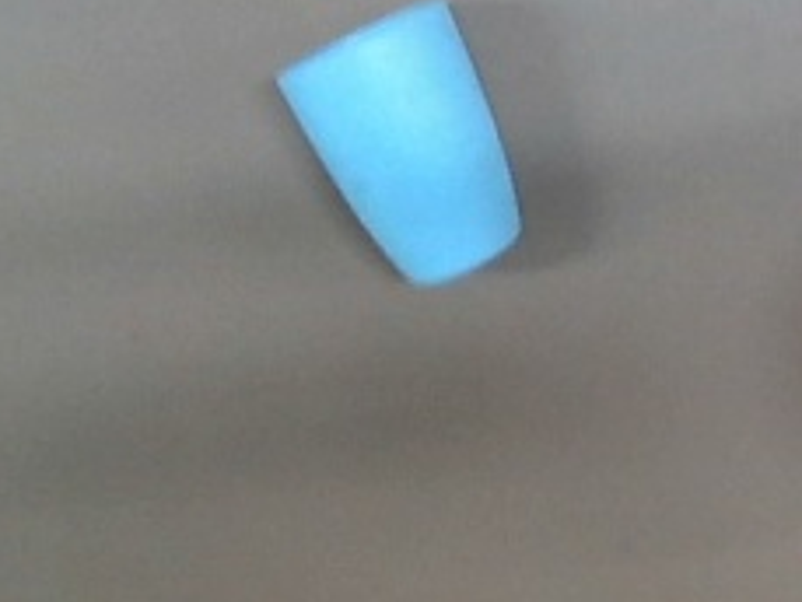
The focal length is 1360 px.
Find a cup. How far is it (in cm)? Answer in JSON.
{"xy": [401, 145], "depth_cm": 53.9}
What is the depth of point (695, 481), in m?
0.624
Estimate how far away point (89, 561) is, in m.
0.640
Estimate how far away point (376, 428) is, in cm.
62.7
